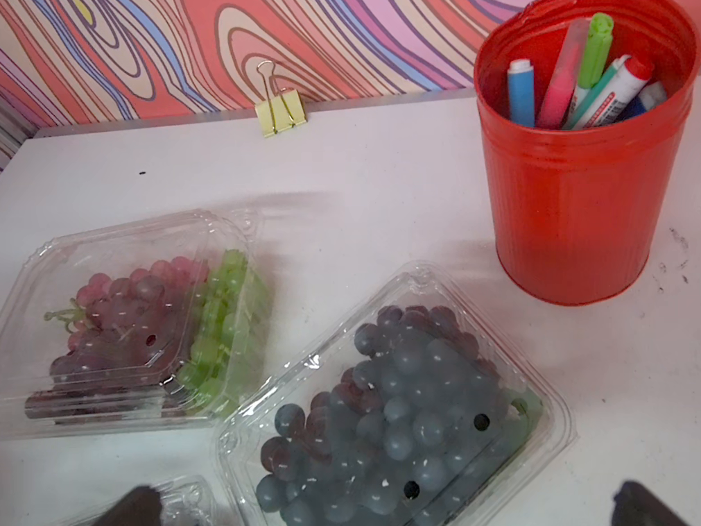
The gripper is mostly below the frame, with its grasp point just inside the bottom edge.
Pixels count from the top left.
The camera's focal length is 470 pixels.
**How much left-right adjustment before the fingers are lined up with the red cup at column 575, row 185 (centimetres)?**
9.2 cm to the right

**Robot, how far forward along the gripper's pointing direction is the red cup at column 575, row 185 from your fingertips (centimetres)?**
16.1 cm

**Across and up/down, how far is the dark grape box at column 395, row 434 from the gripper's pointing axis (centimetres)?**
0.2 cm to the right, 10.6 cm down

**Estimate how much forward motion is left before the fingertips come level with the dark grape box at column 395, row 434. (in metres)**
0.117 m

